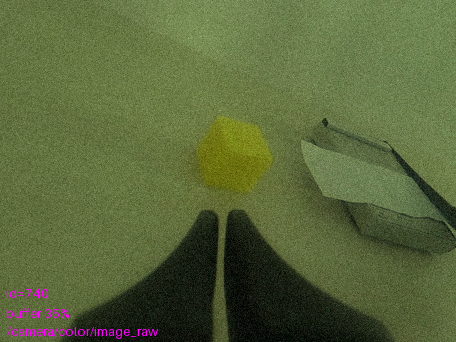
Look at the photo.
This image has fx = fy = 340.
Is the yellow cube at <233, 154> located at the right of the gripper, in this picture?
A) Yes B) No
A) Yes
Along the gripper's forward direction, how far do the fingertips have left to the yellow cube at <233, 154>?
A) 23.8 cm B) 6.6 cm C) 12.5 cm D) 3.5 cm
A) 23.8 cm
